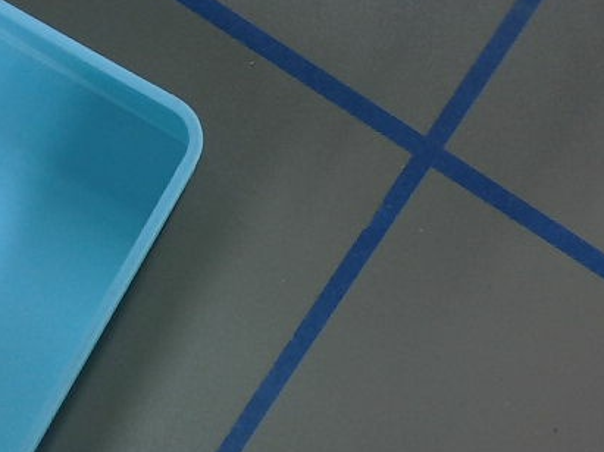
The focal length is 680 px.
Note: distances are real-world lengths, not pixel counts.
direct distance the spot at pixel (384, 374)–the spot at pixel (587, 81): 17.0 centimetres
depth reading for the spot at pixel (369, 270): 32.8 centimetres
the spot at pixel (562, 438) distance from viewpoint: 33.8 centimetres
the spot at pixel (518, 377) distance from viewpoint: 33.5 centimetres
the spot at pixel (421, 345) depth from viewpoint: 33.1 centimetres
